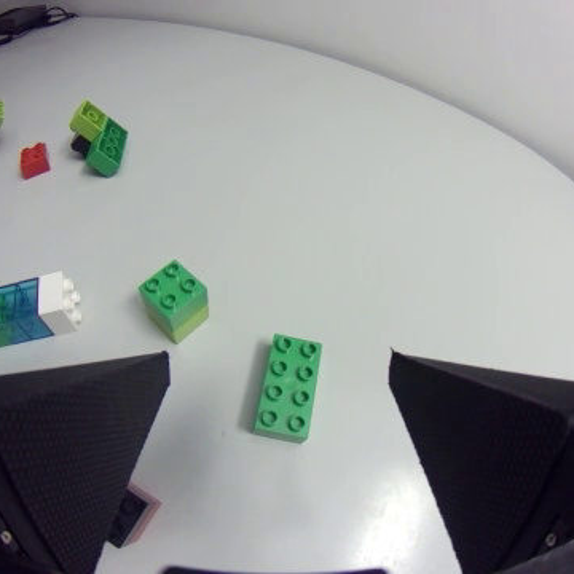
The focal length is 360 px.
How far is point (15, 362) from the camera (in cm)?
20.2
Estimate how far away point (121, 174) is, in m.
0.326
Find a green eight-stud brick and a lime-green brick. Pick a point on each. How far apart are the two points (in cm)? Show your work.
Green eight-stud brick: at (286, 385), depth ≈ 20.8 cm
Lime-green brick: at (176, 300), depth ≈ 20.7 cm
Difference in the image plane ≈ 8.2 cm
Depth difference = 20.8 − 20.7 = 0.1 cm
Total distance = √(difference in the image plane² + depth difference²) = √(8.2² + 0.1²) = 8.2 cm
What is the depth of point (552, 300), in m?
0.304
